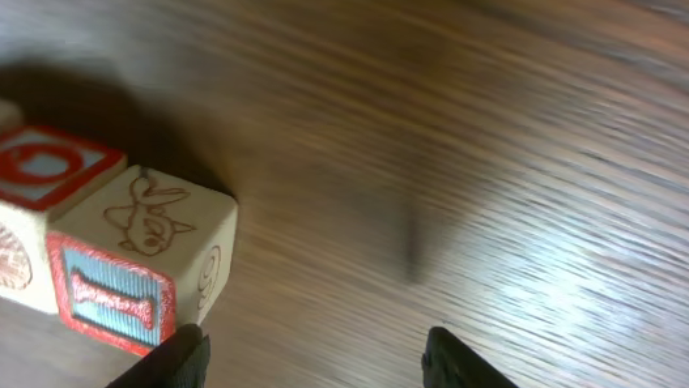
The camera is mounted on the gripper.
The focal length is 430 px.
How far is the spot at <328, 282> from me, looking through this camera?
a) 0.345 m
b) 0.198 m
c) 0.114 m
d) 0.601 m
c) 0.114 m
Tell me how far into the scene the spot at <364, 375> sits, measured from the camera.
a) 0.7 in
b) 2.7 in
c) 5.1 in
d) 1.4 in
c) 5.1 in
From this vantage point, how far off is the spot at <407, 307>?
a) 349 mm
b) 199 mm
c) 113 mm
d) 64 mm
c) 113 mm
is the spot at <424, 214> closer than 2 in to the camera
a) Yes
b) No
b) No
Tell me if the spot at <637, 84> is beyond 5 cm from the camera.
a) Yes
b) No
a) Yes
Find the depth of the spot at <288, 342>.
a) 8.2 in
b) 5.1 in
b) 5.1 in
